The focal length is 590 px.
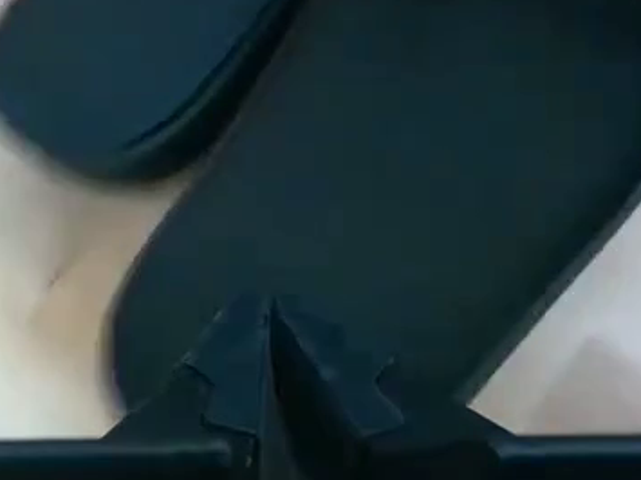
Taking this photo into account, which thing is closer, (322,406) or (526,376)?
(322,406)

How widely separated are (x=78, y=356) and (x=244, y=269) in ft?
0.189

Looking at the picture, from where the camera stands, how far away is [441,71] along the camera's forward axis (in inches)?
6.49

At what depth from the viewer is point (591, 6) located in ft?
0.519

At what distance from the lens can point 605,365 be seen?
5.95 inches

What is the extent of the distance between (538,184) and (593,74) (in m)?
0.030

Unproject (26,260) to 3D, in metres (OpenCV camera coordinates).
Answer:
(-0.095, 0.007, 0.180)

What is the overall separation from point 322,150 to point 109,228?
0.070 meters

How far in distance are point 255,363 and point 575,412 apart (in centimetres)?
10.2

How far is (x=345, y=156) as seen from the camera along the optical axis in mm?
166

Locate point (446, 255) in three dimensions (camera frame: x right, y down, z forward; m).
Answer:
(0.031, 0.004, 0.156)

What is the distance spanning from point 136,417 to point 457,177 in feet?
0.388

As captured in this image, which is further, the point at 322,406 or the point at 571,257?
the point at 571,257

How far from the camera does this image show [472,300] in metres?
0.152

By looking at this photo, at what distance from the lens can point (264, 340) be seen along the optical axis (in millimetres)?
84

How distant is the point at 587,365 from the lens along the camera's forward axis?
15.2cm

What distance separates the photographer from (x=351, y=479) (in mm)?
69

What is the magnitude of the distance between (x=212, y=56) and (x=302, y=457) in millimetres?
116

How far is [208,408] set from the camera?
6.3cm

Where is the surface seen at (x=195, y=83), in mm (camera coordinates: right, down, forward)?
(-35, -44, 162)

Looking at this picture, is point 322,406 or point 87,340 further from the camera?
point 87,340
